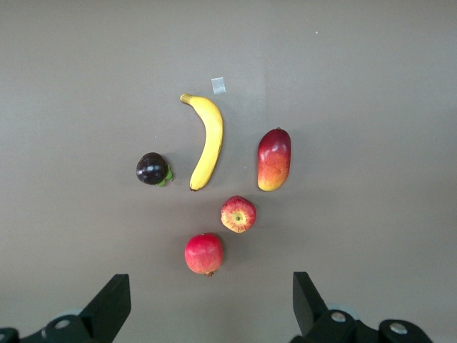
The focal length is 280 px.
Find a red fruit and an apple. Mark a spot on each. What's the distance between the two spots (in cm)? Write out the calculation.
Red fruit: at (203, 254), depth ≈ 53.6 cm
Apple: at (238, 212), depth ≈ 52.7 cm
Offset across the image ≈ 10.6 cm
Depth offset = 53.6 − 52.7 = 0.9 cm
Straight-line distance = √(offset across the image² + depth offset²) = √(10.6² + 0.9²) = 10.6 cm
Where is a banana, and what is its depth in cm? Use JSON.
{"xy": [208, 112], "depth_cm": 52.5}
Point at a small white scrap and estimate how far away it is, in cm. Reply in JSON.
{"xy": [218, 82], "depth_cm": 54.8}
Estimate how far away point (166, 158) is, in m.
0.572
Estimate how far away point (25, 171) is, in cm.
57.6
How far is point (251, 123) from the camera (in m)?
0.560
